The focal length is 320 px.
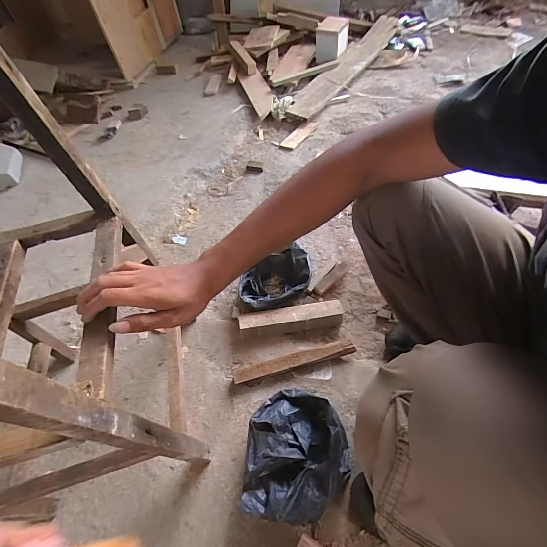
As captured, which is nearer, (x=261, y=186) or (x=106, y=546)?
(x=106, y=546)

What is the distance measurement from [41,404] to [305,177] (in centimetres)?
33.5

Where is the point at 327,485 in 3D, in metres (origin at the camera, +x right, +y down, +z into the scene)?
(0.083, 0.330, 0.497)

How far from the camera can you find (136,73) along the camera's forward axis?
1.648 meters

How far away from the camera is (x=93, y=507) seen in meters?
0.580

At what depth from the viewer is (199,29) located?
1920mm

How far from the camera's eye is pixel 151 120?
4.559ft

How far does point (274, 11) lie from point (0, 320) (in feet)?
6.110

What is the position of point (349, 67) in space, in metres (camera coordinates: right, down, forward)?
(0.337, -0.916, 1.423)

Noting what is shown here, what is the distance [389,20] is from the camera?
1725mm

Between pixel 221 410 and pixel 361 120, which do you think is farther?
pixel 361 120

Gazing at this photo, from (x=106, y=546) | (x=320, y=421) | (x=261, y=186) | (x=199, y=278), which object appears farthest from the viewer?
(x=261, y=186)

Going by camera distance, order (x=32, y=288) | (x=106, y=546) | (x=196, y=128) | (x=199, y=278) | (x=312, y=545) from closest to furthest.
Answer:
(x=106, y=546) < (x=199, y=278) < (x=312, y=545) < (x=32, y=288) < (x=196, y=128)

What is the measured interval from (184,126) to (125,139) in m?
0.246

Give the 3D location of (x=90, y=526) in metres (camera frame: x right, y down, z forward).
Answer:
(-0.321, 0.443, 0.560)

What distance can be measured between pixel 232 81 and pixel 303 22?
56.0 centimetres

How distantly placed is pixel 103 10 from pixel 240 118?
959mm

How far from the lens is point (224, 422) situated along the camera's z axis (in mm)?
639

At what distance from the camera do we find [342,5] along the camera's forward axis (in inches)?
71.84

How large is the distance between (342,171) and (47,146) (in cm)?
35.7

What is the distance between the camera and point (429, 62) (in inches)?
57.65

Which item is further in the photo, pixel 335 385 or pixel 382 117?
pixel 382 117

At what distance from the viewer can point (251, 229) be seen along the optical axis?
1.318 ft
